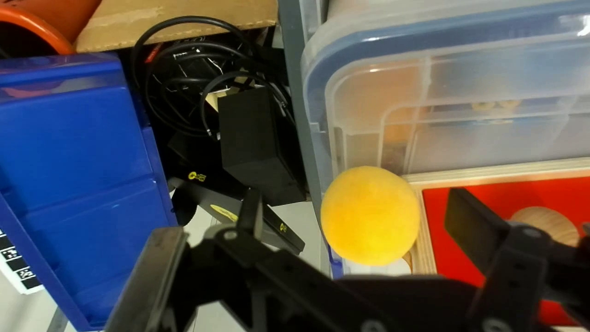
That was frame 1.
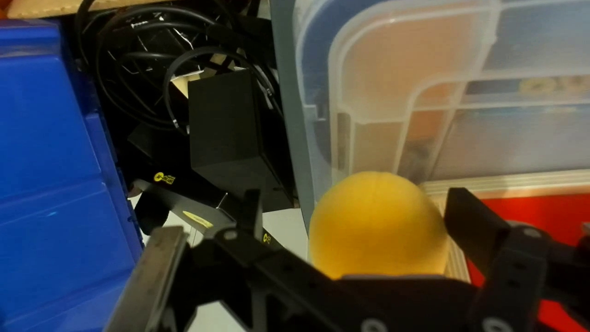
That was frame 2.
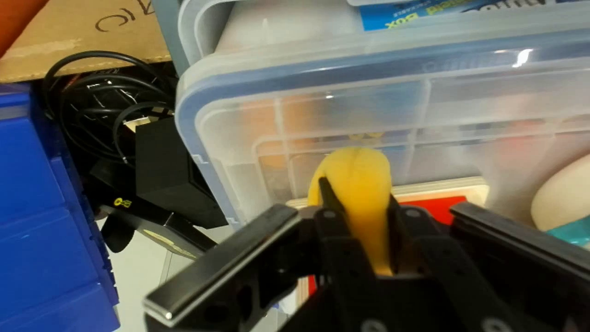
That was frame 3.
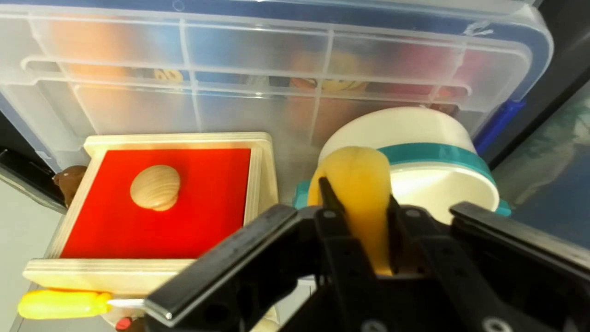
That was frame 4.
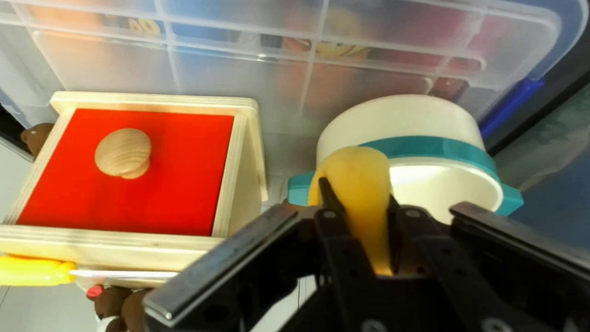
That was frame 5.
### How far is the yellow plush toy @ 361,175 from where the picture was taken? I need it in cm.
14.5

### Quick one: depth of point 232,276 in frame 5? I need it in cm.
9.3

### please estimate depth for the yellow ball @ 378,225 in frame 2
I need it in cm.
14.5

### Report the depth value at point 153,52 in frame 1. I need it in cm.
34.9

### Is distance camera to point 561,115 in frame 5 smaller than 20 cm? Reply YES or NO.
NO

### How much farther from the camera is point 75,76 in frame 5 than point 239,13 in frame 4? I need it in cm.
4.1

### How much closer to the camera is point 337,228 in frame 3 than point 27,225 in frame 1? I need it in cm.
17.8

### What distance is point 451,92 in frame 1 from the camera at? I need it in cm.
18.6

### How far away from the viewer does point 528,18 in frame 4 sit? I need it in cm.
20.4

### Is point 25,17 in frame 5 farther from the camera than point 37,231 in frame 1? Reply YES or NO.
NO

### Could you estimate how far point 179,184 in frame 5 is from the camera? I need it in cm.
20.8

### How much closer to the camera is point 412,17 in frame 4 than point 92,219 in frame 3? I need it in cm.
25.3

